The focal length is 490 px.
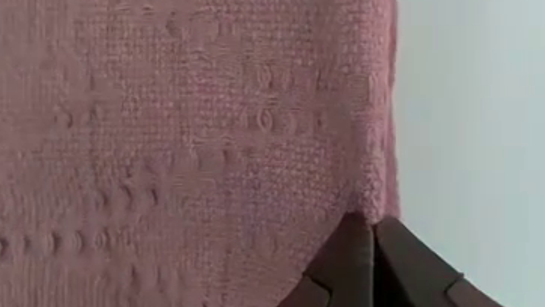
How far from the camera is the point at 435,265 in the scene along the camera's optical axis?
7.6 cm

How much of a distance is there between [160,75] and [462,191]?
0.108m

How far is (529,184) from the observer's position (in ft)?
0.569

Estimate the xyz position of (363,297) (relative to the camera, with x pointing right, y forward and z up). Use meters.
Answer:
(0.013, 0.068, -0.020)

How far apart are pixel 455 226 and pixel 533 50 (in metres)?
0.073

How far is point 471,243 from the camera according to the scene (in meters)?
0.168

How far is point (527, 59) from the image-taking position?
0.174 meters

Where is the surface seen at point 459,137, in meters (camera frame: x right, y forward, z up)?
(0.067, 0.167, 0.006)

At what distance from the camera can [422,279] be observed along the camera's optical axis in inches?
2.82

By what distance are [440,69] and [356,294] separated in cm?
11.8

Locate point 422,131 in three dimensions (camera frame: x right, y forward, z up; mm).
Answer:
(52, 163, 8)

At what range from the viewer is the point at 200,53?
134 millimetres

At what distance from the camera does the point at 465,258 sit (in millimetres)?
167

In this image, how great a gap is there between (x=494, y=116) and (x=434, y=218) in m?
0.044

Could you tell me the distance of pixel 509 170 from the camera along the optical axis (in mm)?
172

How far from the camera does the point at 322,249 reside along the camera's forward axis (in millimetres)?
85
